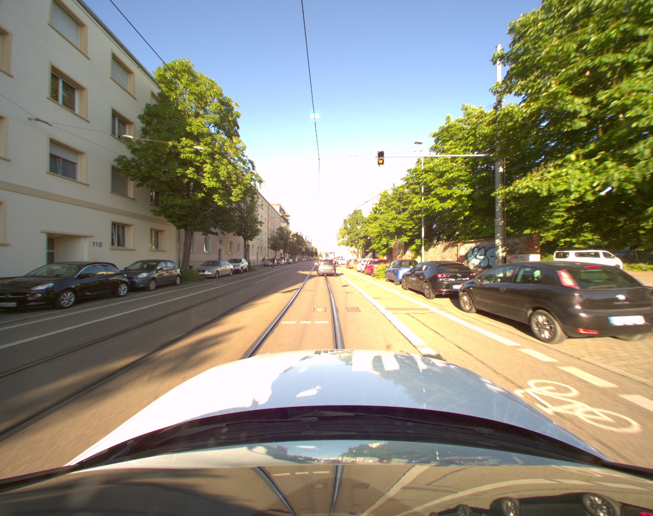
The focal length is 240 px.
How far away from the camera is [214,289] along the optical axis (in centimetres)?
1232

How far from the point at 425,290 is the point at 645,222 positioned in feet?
20.6

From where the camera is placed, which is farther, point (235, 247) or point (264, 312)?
point (235, 247)

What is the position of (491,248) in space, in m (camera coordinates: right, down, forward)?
(7.59, -0.39, 11.53)

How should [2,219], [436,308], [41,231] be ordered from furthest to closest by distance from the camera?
[41,231] > [2,219] > [436,308]

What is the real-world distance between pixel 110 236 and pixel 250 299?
35.5 ft

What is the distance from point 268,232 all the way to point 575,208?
5308 centimetres

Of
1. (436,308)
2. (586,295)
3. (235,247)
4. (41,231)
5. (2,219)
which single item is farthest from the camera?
(235,247)

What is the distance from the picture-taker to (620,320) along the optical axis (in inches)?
158

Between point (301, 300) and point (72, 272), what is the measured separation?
8830 millimetres

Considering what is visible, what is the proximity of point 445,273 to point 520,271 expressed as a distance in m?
3.51

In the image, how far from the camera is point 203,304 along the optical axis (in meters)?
8.07

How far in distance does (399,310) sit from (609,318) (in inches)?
162

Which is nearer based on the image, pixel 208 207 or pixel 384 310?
pixel 384 310

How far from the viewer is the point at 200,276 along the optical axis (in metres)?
17.0

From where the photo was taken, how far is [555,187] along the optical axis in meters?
5.72

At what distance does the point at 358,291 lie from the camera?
11.0 meters

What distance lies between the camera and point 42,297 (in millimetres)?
7265

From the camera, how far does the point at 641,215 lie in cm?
657

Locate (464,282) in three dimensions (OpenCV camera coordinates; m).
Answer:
(4.04, 0.77, 7.39)

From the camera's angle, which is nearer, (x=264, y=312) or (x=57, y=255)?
(x=264, y=312)

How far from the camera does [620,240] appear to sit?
26.3 feet

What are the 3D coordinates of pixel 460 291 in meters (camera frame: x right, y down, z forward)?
(3.93, 1.05, 7.41)
